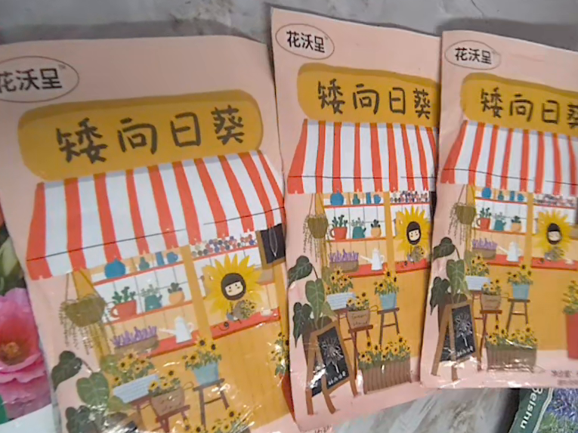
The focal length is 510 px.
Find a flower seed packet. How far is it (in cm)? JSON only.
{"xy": [128, 130], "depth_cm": 18.7}
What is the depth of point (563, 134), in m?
0.28
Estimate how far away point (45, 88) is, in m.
0.17
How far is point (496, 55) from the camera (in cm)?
27.2
